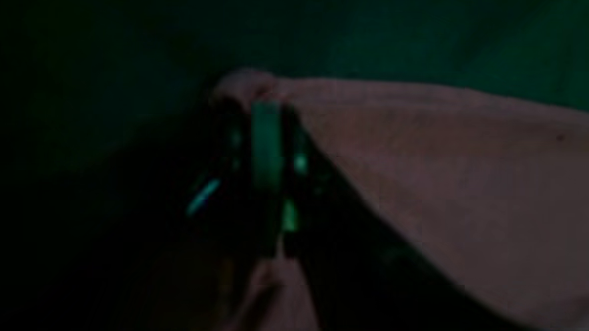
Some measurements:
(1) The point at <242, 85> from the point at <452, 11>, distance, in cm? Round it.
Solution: 10 cm
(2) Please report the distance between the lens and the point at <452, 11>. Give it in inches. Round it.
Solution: 6 in
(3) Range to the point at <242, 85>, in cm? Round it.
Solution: 12 cm
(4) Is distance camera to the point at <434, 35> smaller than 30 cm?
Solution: Yes
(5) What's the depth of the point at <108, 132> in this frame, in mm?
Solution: 100 mm
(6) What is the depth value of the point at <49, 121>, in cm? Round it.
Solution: 9 cm
